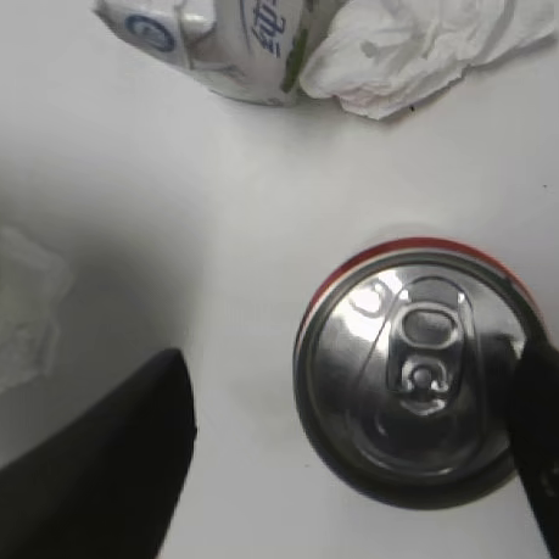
Which way and how far, horizontally and vertically, to line the fingers up with the cola at pixel (411,369), in millimeters? A rough figure will do. Leave out the unit. Positive means right and up.
Answer: +11, +5
